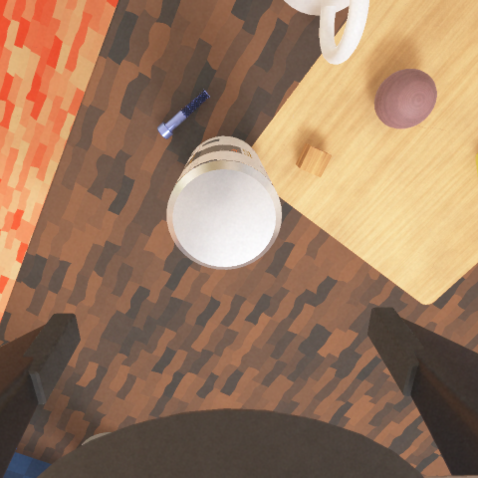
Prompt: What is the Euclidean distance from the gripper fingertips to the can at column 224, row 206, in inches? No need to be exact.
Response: approximately 4 in

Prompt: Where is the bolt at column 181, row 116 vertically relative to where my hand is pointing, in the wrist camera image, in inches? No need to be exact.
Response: up 2 in

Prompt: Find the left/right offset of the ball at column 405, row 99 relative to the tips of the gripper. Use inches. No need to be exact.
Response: right 5 in

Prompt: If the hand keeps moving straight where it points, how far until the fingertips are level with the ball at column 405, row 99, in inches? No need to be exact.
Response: approximately 7 in

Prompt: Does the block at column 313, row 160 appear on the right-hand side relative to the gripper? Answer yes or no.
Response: yes

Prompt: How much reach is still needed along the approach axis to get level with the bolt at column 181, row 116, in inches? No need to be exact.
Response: approximately 8 in

